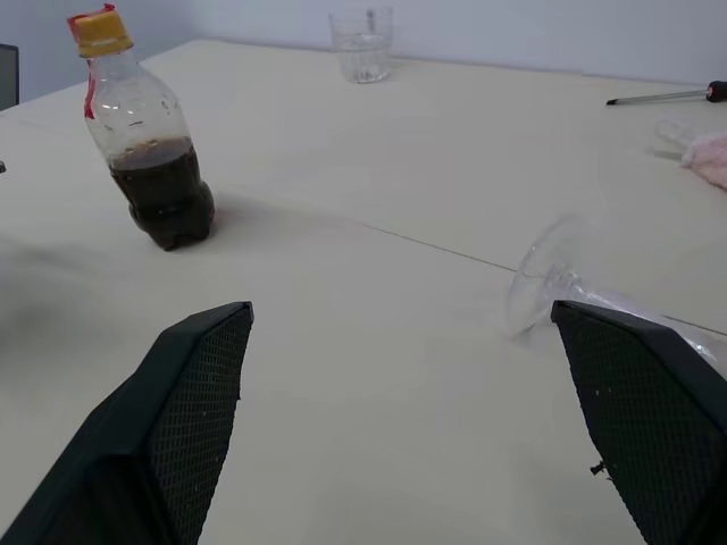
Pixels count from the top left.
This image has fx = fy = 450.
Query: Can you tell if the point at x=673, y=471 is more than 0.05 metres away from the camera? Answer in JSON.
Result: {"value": true}
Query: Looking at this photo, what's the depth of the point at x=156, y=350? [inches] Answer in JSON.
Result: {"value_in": 3}
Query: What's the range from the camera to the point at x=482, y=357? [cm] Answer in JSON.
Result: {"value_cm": 27}
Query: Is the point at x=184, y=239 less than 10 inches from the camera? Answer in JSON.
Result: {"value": false}
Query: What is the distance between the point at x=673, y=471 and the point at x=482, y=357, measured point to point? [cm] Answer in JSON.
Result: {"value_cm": 21}
